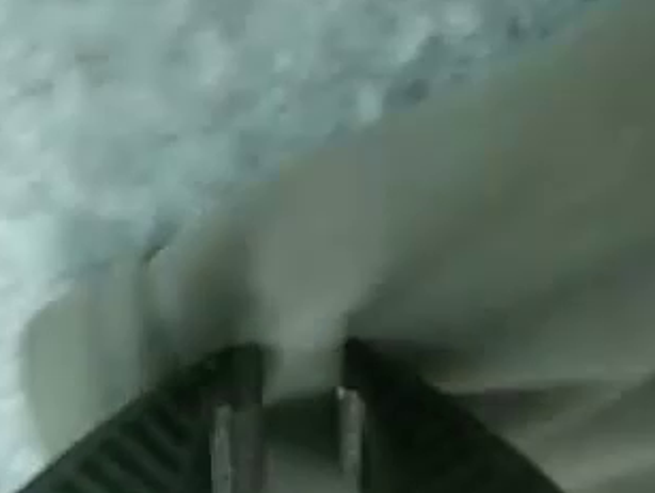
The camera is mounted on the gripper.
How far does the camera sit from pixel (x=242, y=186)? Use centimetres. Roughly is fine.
It's 13 centimetres away.
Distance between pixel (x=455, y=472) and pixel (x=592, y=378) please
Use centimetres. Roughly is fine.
3 centimetres
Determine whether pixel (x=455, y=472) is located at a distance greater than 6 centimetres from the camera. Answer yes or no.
Yes.
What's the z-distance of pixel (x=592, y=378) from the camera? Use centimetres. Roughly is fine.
12 centimetres or so.
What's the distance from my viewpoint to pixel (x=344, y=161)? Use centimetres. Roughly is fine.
The depth is 12 centimetres.
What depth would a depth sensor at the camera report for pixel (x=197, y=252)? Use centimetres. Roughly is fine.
About 13 centimetres.
